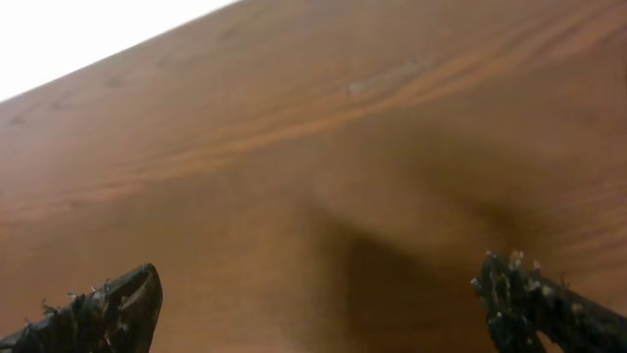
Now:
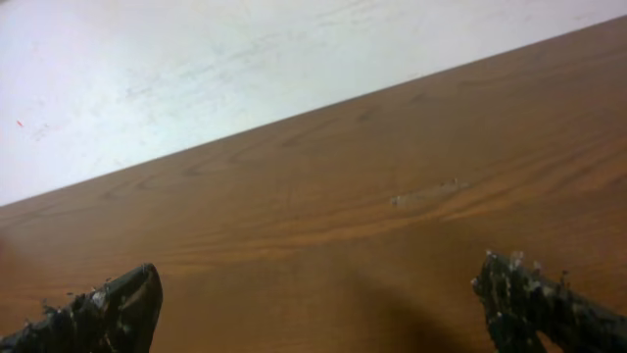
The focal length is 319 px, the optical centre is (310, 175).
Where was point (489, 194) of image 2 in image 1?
[456, 71]
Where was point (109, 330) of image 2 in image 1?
on the gripper
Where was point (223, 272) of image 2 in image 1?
[155, 191]
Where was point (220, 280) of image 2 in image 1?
[152, 201]
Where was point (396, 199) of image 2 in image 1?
[349, 88]
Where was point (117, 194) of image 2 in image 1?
[29, 117]
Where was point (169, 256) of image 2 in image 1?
[94, 180]
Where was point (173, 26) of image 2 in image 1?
out of view
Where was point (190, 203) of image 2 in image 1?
[115, 118]
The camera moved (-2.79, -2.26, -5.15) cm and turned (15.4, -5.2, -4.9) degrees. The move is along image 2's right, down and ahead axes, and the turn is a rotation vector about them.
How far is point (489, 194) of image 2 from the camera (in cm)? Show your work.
Same point in image 1: (456, 71)
Lens distortion: small
With the camera's turn undone = (456, 71) rotated by (-15.4, 5.2, 4.9) degrees = (490, 171)
Disparity in y = 171 - 194 = -23 px
Pixels from centre = 171 - 175 = -4 px
Depth = (focal length * move down - pixels from centre * move ahead) / disparity = (319 * (-2.26) - (-4) * (-5.15)) / (-23) = (-720.94 - 20.6) / (-23) = -741.54 / (-23) = 32.2 cm
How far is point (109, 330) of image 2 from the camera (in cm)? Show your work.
Same point in image 1: it moves with the camera, so can't triangulate
Estimated depth ≈ 7.8 cm
